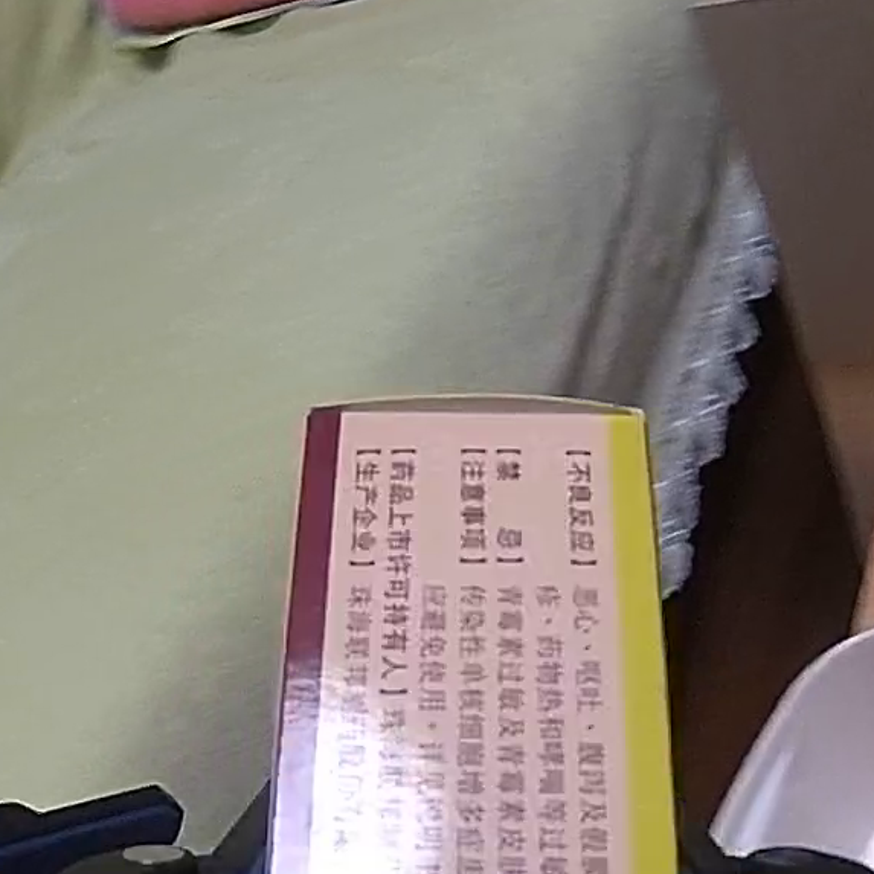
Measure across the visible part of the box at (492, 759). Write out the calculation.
True size ~ 3.7 cm
Edges: (276, 759), (670, 759)
Size in the image = 670 - 276 = 394 px
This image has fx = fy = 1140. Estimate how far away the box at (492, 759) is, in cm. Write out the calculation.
Depth = focal length * true size / size in the image = 1140 * 3.7 / 394 = 10.7 cm
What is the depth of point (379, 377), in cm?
47.2
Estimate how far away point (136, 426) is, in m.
0.48
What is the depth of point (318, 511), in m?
0.12
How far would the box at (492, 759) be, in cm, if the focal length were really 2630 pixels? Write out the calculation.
Depth = focal length * true size / size in the image = 2630 * 3.7 / 394 = 24.7 cm
